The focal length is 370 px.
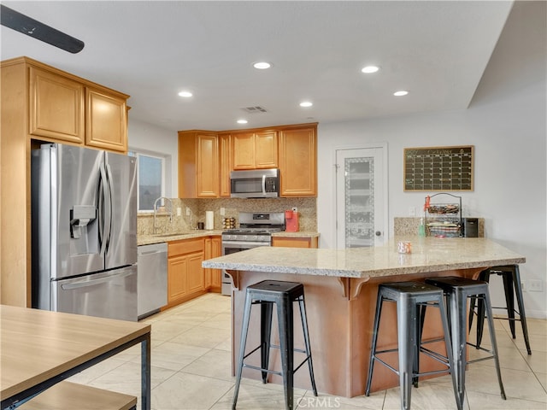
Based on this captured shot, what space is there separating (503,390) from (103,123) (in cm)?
378

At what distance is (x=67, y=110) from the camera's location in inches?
122

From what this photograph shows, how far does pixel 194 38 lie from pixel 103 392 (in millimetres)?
2079

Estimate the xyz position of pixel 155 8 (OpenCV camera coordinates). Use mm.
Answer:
(-659, -1099, 2092)

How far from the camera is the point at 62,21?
2.23 m

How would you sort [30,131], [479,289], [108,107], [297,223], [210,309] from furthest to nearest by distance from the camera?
1. [297,223]
2. [210,309]
3. [108,107]
4. [30,131]
5. [479,289]

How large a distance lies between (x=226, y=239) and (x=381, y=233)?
2.04 metres

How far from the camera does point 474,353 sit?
3.11 m

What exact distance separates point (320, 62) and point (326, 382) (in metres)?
2.30

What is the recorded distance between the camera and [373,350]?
2.38 metres

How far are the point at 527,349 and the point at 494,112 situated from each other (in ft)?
8.25

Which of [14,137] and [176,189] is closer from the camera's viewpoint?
[14,137]

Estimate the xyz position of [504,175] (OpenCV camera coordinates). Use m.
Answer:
(2.57, -0.33, 4.16)

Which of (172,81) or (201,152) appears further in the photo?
(201,152)

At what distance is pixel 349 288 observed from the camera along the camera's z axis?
2.35 meters

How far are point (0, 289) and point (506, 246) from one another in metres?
4.81

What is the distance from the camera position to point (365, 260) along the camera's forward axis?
2.42 m

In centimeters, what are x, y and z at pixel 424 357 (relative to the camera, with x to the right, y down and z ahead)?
(107, 108, 265)

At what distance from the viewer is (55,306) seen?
288 cm

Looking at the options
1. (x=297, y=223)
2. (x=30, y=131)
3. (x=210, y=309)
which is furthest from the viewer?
(x=297, y=223)

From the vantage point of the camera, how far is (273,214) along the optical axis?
5461 millimetres

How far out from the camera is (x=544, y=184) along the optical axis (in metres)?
4.01

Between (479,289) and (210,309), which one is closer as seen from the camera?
(479,289)
